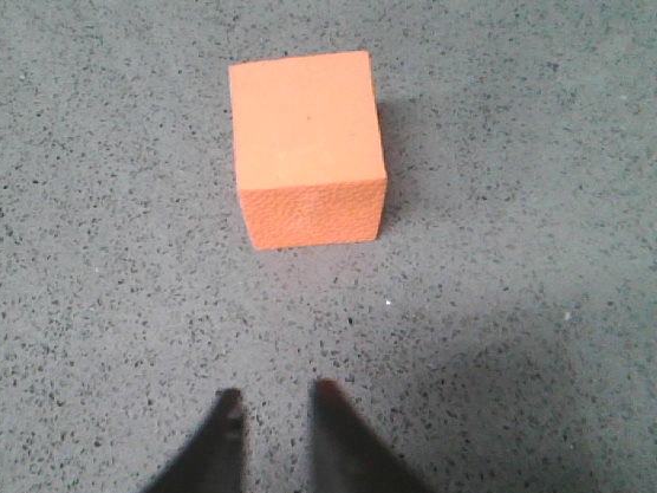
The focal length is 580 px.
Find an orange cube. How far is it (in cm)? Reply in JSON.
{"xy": [309, 156], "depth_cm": 22.9}
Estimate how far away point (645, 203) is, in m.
0.28
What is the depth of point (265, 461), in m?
0.24
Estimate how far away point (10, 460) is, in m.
0.25
